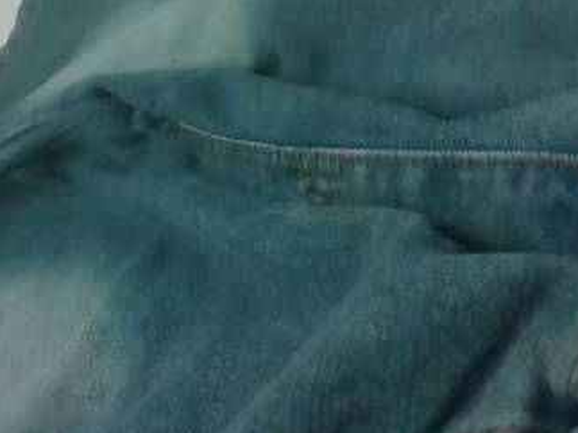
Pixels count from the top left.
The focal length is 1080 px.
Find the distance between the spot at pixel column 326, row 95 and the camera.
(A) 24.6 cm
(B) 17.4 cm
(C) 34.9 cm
C
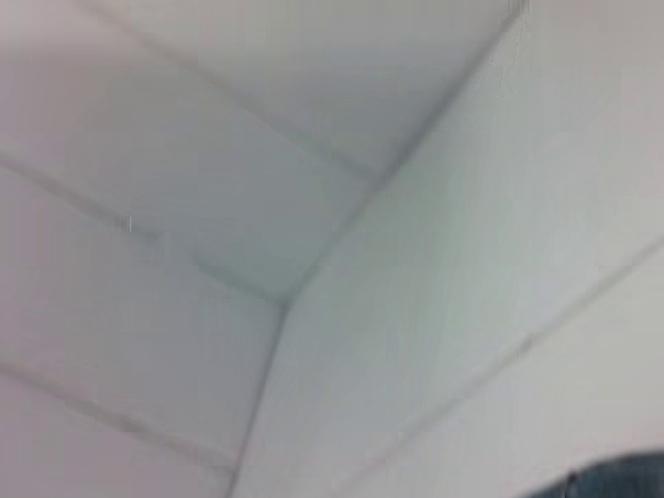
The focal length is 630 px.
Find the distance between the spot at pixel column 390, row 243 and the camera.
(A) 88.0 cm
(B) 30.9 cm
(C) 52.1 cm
A
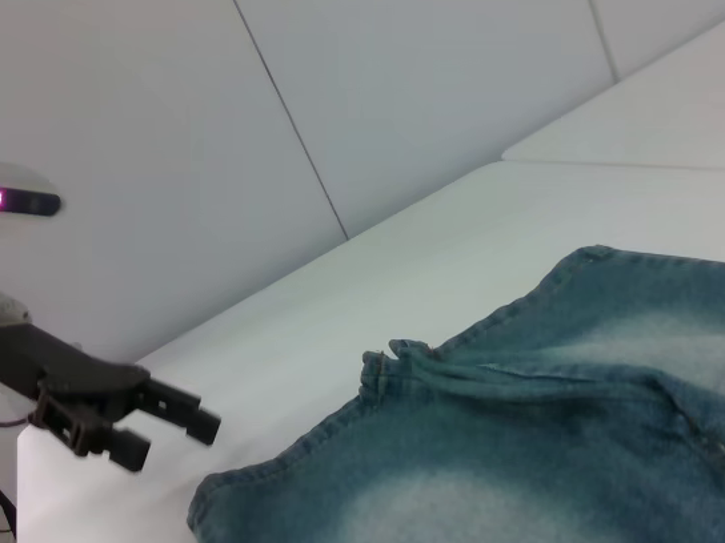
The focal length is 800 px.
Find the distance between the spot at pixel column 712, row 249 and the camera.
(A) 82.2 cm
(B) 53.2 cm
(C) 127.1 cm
B
